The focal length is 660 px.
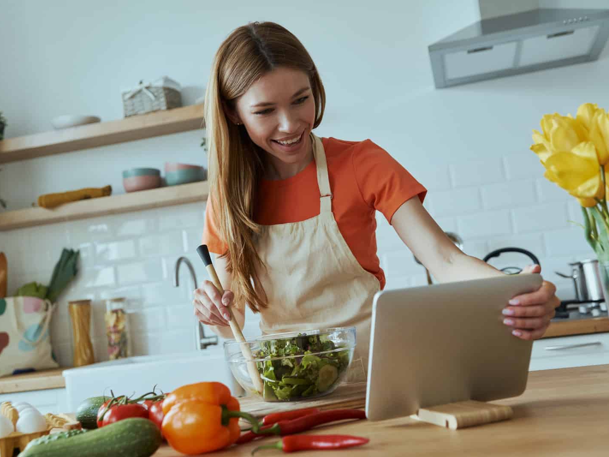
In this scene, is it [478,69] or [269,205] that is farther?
[478,69]

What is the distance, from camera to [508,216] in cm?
312

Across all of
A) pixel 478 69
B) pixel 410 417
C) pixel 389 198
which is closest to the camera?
pixel 410 417

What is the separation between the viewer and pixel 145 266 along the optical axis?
3415 millimetres

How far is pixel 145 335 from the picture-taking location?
3374 millimetres

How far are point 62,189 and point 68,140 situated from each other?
329mm

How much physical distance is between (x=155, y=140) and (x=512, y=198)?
5.98 ft

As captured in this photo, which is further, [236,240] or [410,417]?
[236,240]

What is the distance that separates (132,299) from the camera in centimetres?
341

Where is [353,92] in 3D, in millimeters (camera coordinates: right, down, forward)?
(244, -680, 3306)

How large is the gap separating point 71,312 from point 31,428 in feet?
7.77

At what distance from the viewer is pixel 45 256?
351 centimetres

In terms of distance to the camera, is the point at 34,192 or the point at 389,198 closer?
the point at 389,198

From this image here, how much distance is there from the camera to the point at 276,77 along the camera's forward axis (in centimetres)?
158

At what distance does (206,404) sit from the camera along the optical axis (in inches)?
35.7

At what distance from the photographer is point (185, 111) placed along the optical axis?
3.22 meters

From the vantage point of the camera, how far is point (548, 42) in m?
2.82

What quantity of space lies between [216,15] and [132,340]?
69.3 inches

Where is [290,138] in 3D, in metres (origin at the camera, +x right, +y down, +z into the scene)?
(-0.03, -0.22, 1.62)

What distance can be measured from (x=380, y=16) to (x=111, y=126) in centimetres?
145

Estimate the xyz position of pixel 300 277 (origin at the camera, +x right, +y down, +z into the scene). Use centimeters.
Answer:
(-1, 13, 172)

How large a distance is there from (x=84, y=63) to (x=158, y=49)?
0.43 meters

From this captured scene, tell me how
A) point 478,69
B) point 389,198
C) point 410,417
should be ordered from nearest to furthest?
point 410,417
point 389,198
point 478,69
